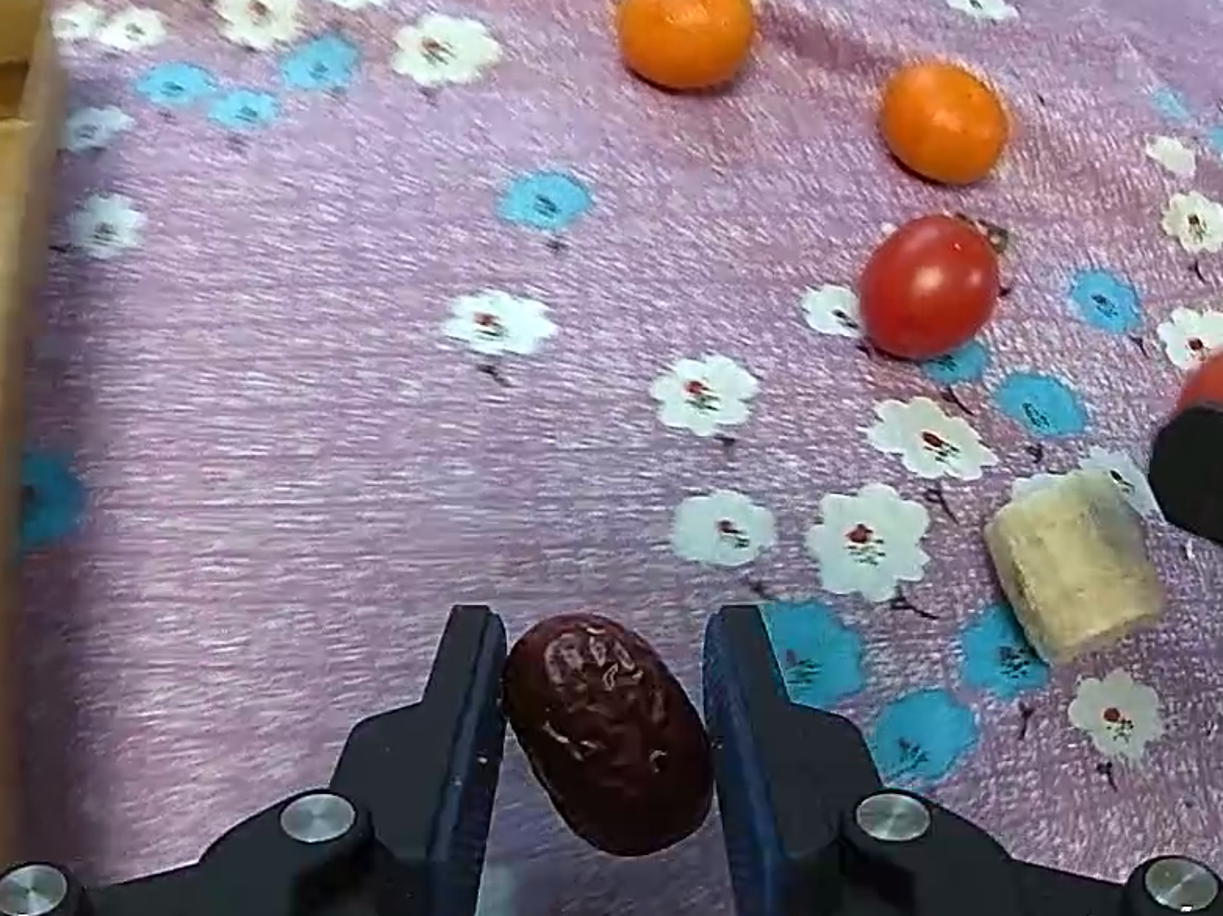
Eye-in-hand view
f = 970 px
(1) Can the hand, opened 50 millimetres, get around the wrinkled red date at column 610, row 732? Return a boolean.
Solution: True
(2) At what distance from the camera does the wrinkled red date at column 610, row 732 appear?
Solution: 108 millimetres
(3) What's the distance to the orange at column 688, row 13 from the camera position?
Solution: 232 millimetres
